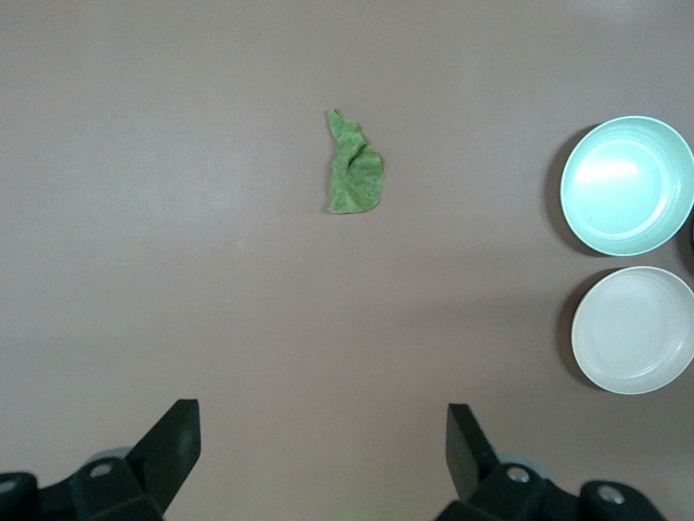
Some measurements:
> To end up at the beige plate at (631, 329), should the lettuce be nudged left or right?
Right.
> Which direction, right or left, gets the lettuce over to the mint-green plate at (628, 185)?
Right.
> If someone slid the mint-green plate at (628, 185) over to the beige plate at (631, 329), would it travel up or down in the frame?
Down.
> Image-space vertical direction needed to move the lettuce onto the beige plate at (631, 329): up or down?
Down.
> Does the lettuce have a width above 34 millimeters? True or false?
True.
